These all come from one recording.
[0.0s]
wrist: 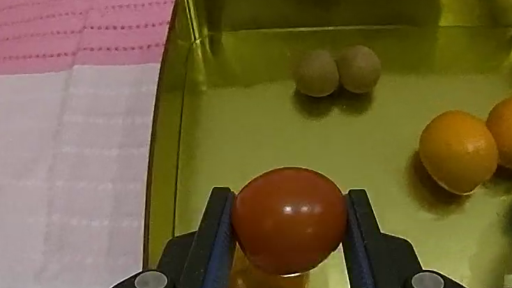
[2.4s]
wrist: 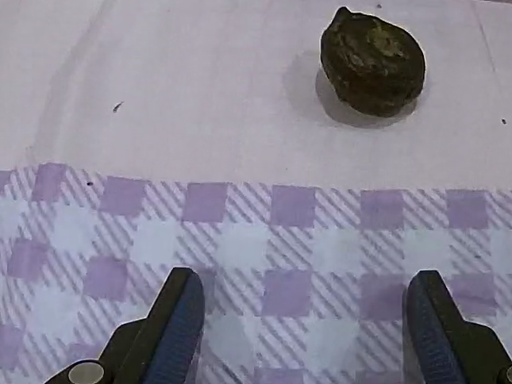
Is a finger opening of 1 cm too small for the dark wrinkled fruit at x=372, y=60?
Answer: Yep
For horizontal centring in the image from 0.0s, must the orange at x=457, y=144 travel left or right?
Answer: Left
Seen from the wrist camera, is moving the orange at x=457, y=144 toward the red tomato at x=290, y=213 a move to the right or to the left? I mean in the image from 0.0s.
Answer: Left
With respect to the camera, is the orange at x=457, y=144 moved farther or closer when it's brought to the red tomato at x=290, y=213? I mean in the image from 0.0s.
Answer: Closer
